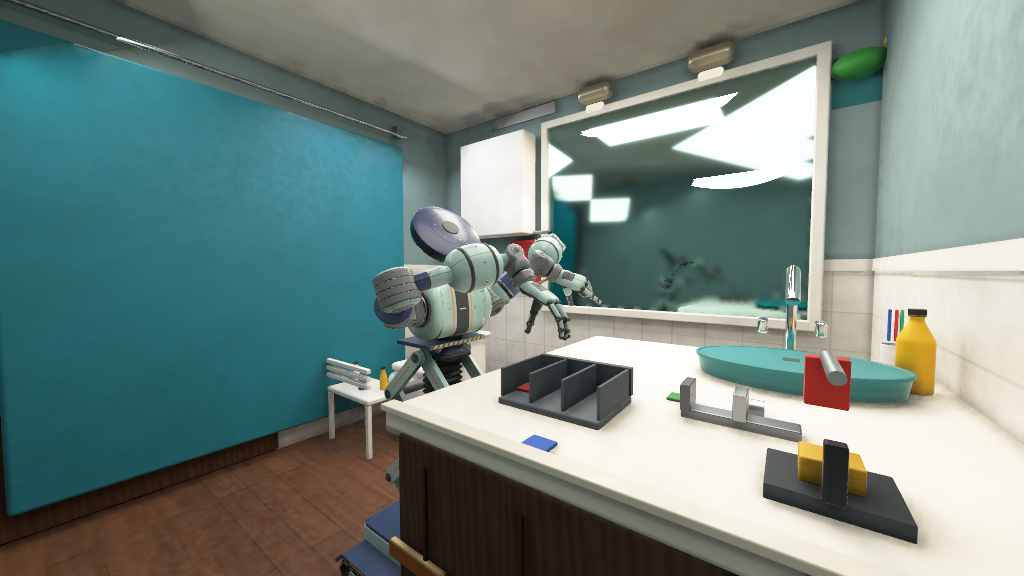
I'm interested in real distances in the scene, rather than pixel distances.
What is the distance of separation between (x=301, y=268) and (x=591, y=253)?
2.057 metres

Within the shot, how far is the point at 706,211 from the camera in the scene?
7.478ft

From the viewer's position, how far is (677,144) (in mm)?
2365

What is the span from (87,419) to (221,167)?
143.0 cm

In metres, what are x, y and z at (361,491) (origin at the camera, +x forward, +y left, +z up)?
(2.031, 0.834, -1.128)

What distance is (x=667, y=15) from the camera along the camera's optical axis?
196.7 centimetres

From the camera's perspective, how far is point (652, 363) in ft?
4.161

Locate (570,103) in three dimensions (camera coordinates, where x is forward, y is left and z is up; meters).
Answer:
(2.845, -0.454, 1.433)

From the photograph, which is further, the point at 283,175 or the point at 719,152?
the point at 283,175

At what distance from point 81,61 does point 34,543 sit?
2.210 metres

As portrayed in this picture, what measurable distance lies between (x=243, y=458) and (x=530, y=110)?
324.4 cm

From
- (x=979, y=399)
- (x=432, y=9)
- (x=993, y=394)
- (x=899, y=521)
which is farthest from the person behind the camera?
(x=432, y=9)

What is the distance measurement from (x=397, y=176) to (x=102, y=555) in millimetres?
2713

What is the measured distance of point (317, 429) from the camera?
2727 millimetres

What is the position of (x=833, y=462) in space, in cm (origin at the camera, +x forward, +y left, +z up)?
(46.3, -40.6, -22.0)

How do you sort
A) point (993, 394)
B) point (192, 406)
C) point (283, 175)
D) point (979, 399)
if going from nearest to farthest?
point (993, 394) < point (979, 399) < point (192, 406) < point (283, 175)

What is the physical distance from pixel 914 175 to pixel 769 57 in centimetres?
120.0

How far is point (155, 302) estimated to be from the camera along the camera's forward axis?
76.19 inches

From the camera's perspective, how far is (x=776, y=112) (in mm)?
2052

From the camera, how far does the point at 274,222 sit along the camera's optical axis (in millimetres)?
2373

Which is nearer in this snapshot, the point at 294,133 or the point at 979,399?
the point at 979,399

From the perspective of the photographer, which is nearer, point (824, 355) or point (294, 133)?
point (824, 355)

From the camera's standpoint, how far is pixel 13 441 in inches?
62.56
